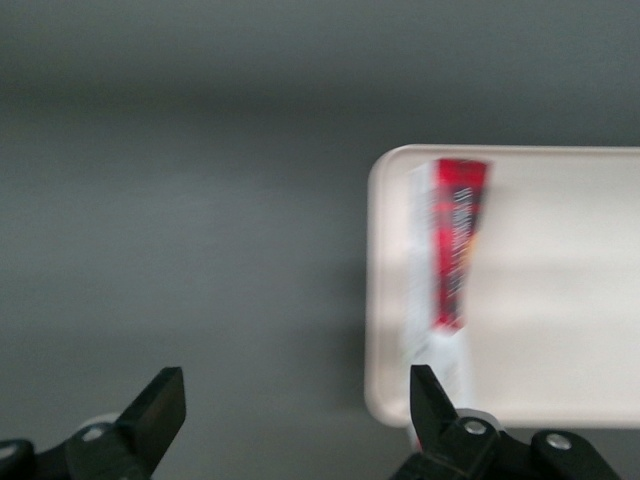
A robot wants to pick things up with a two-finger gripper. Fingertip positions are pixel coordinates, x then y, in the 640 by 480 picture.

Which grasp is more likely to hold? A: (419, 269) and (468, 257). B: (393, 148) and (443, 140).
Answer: A

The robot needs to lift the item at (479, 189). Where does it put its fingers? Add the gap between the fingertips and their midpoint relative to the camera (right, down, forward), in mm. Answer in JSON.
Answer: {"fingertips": [[397, 278], [487, 277]], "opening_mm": 61, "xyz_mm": [80, 22, 260]}

